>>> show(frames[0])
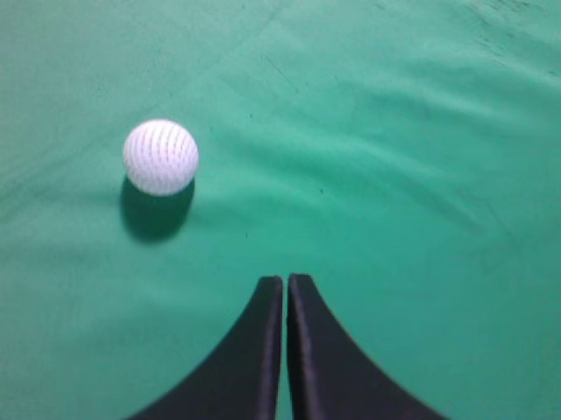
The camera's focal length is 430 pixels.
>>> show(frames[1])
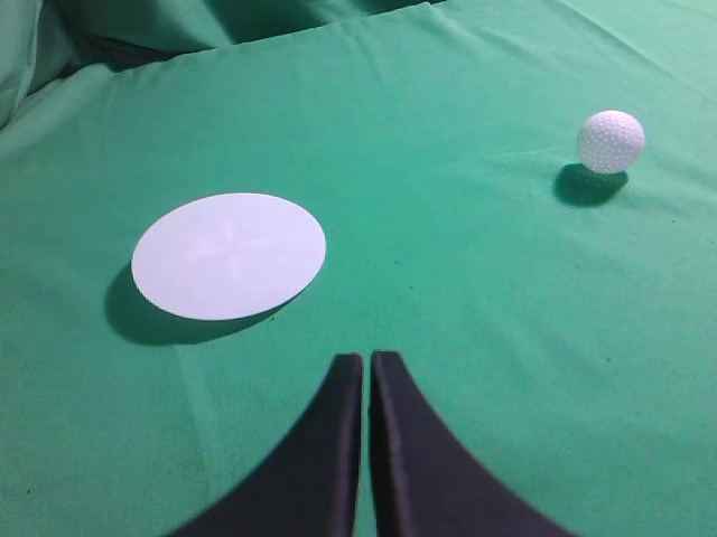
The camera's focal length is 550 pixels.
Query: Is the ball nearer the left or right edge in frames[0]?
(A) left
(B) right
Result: A
